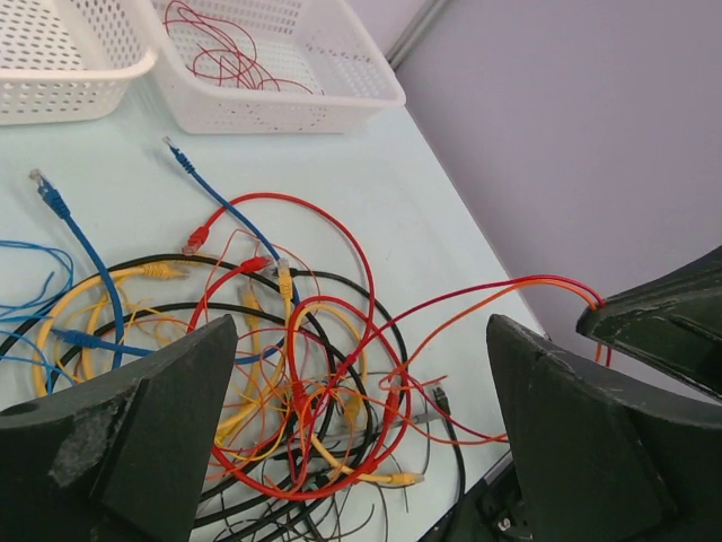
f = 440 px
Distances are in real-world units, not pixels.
how far away is the spot at (589,374) from the spot at (227,62)
Answer: about 0.652 m
What depth would a depth sensor at the camera report for the spot at (227,62)?
Answer: about 0.611 m
Which lies at the greater depth: the spot at (589,374) or the spot at (390,137)?
Answer: the spot at (390,137)
Distance, the spot at (566,420) to the spot at (450,278)?
Answer: about 0.593 m
Is the gap between the camera and the spot at (168,298) smaller than 0.3 m? Return a boolean.
Answer: false
